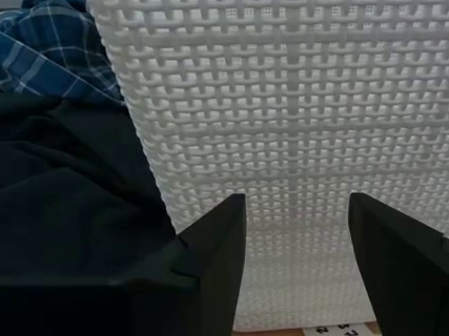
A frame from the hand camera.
In standard image coordinates, is the x value of the blue plaid garment at [60, 48] greater than half the image width? -> No.
After exchanging the two side halves of this picture, would the right half contain the part of the black garment at [46, 206]? -> Yes.
Suppose the planner flips the frame vertically. Which side, right or left, holds the blue plaid garment at [60, 48]? -> Left.
